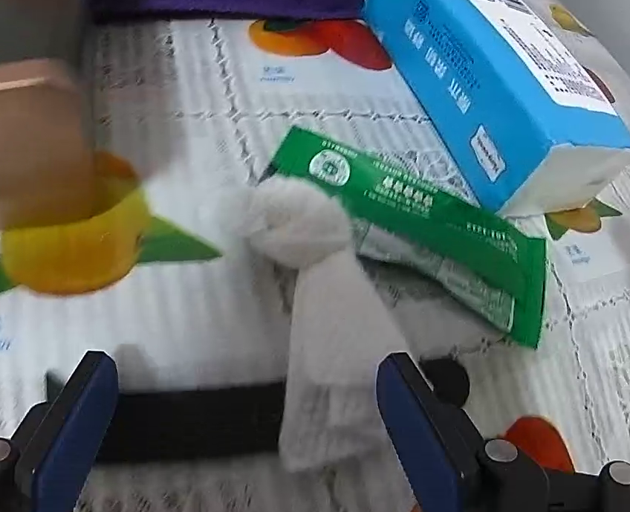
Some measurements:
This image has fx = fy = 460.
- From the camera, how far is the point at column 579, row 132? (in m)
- About 0.163 m from the camera.
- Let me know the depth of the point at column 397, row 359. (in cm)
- Estimated at 11.2 cm.
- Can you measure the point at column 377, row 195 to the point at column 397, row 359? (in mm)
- The distance is about 83 mm.
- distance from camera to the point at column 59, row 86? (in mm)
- It's 97 mm away.
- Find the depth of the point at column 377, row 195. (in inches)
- I'd say 7.0 in.
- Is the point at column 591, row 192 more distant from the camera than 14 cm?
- yes
